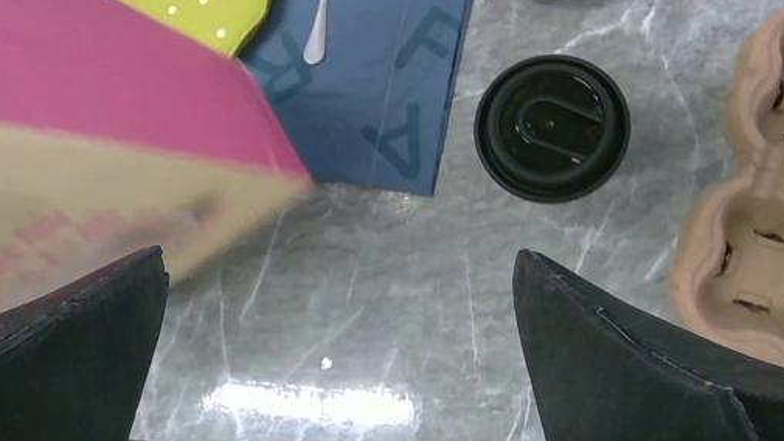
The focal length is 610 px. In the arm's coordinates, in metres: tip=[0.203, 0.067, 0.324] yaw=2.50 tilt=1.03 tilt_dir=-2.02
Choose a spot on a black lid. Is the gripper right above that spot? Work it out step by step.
Black lid: at (551, 125)
Spot straight below the gripper: (489, 268)
Error right in the image ≈ 0.050 m
Error up in the image ≈ 0.082 m
Image right, in the arm's axes = (cos(yaw), sin(yaw)) = (cos(2.50), sin(2.50)) = (-0.801, 0.598)
Image up, in the arm's axes = (-sin(yaw), cos(yaw)) = (-0.598, -0.801)
Move = error right × image right + error up × image up = 0.050 × (-0.801, 0.598) + 0.082 × (-0.598, -0.801) = (-0.089, -0.036) m
Target = tip + move = (0.203, 0.067) + (-0.089, -0.036) = (0.114, 0.031) m
Distance to move = √((-0.089)² + (-0.036)²) = 0.096 m
Lined up (within 0.02 m)? 0.096 ≥ 0.02, so no
